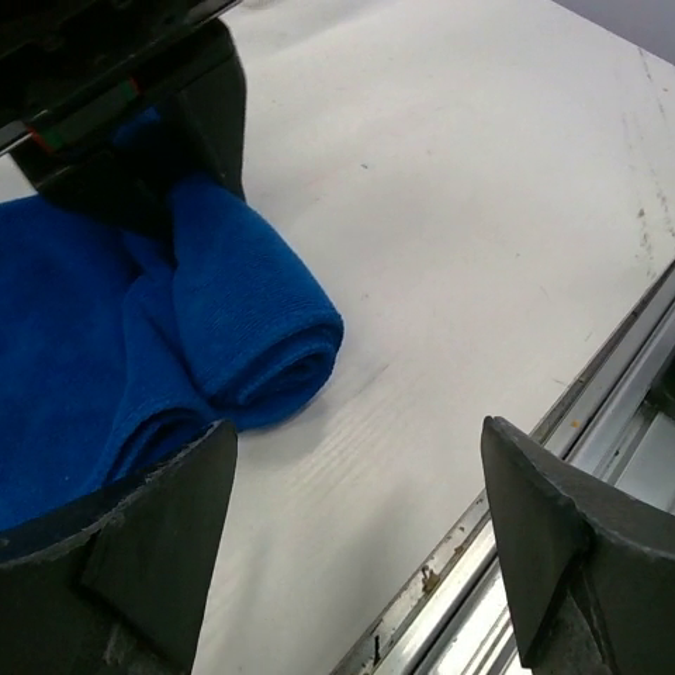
You're trying to reach the blue cloth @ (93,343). Move left or right? Tell me briefly. Answer: That's left.
In this picture, how far from the camera is the blue cloth? (in inches) Tell me briefly. Answer: Looks like 7.9 in.
